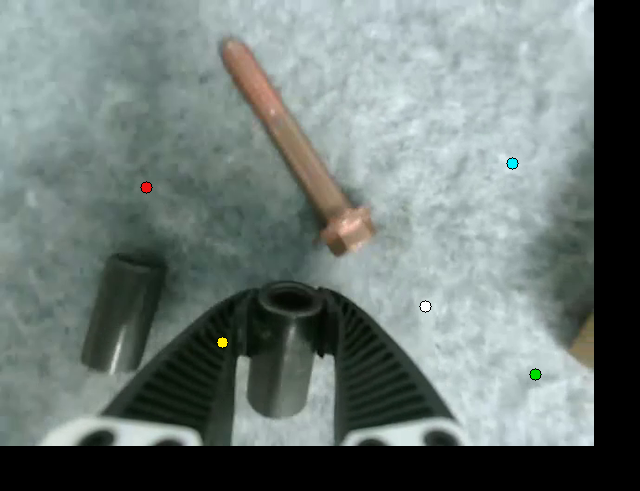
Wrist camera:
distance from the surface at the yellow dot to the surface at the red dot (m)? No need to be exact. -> About 0.06 m
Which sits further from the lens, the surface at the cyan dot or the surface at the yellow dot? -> The surface at the cyan dot
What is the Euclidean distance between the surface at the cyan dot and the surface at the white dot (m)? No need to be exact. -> About 0.05 m
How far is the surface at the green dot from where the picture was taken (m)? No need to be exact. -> About 0.13 m
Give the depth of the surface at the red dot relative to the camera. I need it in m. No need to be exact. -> About 0.13 m
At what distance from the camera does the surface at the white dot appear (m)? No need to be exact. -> About 0.13 m
